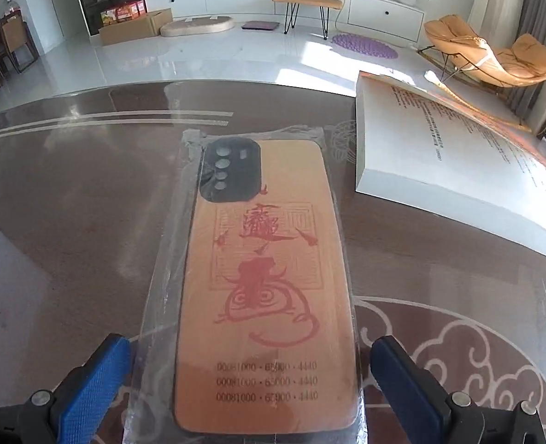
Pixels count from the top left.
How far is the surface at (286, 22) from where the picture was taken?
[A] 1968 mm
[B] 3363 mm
A
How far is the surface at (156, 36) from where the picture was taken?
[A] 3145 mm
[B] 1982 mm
B
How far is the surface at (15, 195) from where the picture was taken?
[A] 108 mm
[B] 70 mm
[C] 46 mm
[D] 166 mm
D
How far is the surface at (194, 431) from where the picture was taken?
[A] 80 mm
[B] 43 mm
A
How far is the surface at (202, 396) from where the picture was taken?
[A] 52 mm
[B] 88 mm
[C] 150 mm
B
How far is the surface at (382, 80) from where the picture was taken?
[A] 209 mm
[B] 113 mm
A
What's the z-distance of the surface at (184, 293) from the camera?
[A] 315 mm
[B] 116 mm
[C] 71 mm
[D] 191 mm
B
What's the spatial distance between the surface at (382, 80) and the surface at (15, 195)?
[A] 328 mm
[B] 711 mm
A
